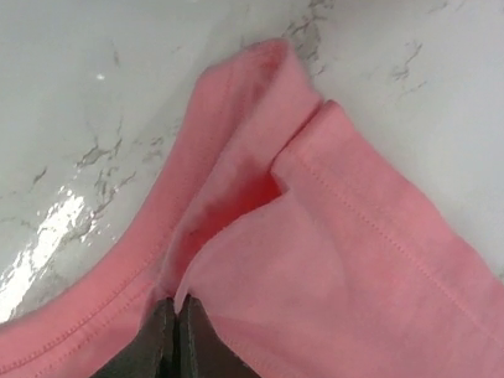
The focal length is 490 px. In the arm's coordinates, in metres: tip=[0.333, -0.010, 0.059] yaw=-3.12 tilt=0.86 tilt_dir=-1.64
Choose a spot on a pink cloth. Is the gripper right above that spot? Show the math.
Pink cloth: pixel (326, 269)
Where the gripper would land: (168, 297)
Offset right in the picture ≈ 0.064 m
Offset up in the picture ≈ 0.010 m
Picture right, in the arm's axes = (cos(yaw), sin(yaw)) = (cos(-3.12), sin(-3.12)) = (-1.000, -0.022)
Picture up, in the arm's axes = (-sin(yaw), cos(yaw)) = (0.022, -1.000)
Move = offset right * picture right + offset up * picture up = 0.064 * (-1.000, -0.022) + 0.010 * (0.022, -1.000) = (-0.064, -0.011) m
Target = tip + move = (0.333, -0.010) + (-0.064, -0.011) = (0.269, -0.021) m
Distance to move = sqrt((-0.064)^2 + (-0.011)^2) = 0.065 m
Lined up (within 0.02 m)? 0.065 >= 0.02, so no
